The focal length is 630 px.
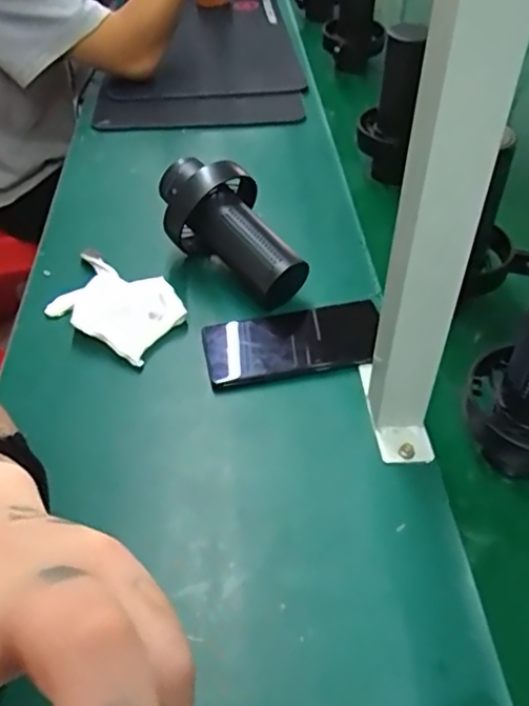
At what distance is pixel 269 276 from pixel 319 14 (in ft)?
2.366

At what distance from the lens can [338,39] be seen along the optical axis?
90.9 centimetres

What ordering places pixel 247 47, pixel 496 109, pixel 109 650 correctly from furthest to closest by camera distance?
pixel 247 47, pixel 496 109, pixel 109 650

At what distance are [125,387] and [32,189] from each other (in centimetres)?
64.6

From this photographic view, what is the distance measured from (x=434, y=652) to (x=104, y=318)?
0.370 metres

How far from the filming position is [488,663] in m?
0.375

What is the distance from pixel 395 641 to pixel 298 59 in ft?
2.730

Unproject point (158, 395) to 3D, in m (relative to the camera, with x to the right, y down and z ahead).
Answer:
(-0.090, 0.035, 0.533)

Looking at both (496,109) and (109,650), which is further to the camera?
(496,109)

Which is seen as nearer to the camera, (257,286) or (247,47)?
(257,286)

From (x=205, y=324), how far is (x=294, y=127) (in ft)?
1.240

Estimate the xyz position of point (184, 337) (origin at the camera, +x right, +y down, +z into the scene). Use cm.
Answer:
(-7.4, -1.5, 58.0)

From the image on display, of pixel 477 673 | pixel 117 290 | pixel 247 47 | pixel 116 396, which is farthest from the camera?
pixel 247 47

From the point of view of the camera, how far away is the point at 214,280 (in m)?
0.633

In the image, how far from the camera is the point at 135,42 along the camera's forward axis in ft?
2.864

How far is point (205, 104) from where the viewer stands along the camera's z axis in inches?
33.49

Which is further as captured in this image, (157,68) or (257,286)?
(157,68)

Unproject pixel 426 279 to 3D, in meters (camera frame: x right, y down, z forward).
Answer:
(0.111, -0.050, 0.425)

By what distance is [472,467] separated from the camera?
510 mm

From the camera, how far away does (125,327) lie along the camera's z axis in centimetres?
56.3

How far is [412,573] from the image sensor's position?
1.364 feet

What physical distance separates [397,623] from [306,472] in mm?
124

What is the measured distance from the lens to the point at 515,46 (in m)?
0.301
